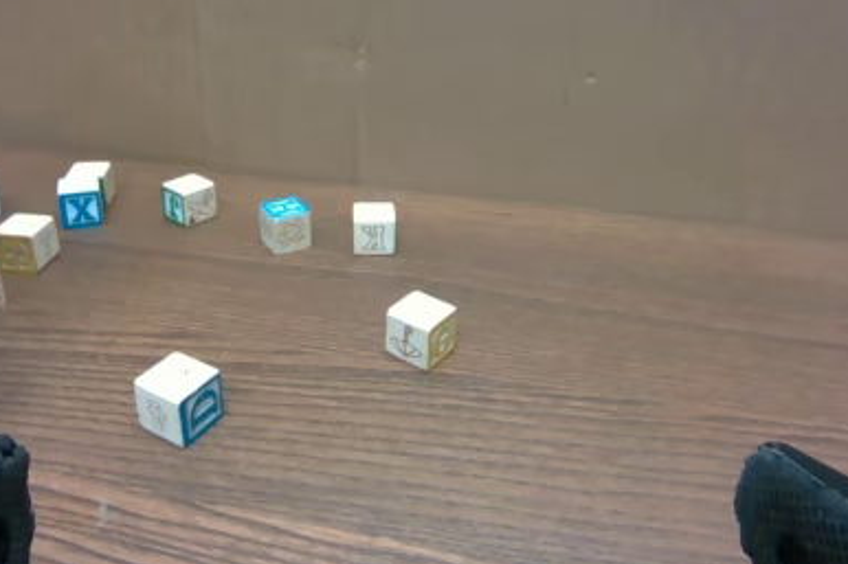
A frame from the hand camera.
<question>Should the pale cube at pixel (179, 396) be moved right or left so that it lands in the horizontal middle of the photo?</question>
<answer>right</answer>
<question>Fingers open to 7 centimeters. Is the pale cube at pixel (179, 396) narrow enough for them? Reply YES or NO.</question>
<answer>YES.</answer>
